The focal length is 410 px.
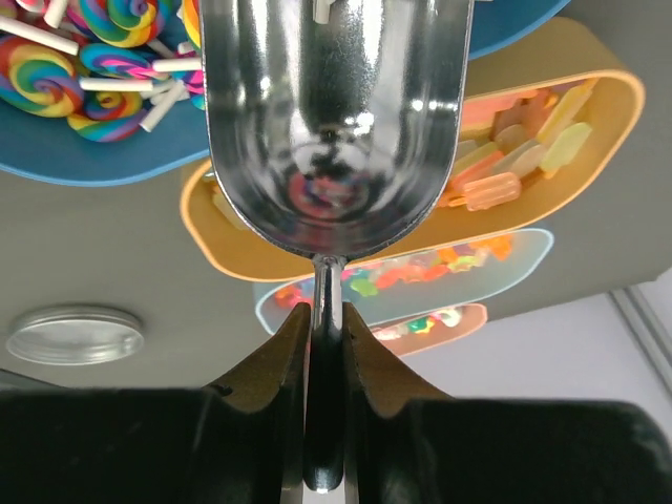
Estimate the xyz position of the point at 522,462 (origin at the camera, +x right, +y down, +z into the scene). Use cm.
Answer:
(1.4, 1.6, 3.1)

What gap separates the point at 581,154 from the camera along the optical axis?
20.0 centimetres

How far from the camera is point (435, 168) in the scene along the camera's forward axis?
110 millimetres

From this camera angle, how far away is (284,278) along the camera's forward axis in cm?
21.5

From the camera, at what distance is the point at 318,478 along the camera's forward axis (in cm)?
9.8

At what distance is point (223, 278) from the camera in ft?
0.954

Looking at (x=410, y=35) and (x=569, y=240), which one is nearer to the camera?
(x=410, y=35)

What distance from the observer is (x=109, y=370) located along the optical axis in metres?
0.396

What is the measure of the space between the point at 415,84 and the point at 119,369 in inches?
15.94

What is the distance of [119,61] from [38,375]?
357mm

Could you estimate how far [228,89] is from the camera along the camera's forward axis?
0.101 metres

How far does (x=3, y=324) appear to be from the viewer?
0.918 feet

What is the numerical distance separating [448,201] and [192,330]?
24.7 cm

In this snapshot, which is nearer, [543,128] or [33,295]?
[543,128]

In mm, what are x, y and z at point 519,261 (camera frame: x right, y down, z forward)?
(132, 5, 295)

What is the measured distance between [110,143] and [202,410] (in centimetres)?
13.4

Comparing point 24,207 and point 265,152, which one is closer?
point 265,152

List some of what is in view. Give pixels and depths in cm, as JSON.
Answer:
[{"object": "orange tray", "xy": [620, 104], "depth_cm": 17.1}, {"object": "pale tray", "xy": [531, 246], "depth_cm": 27.6}, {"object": "metal scoop", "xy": [336, 126], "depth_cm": 11.1}, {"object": "candies", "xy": [63, 85], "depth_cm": 12.8}]
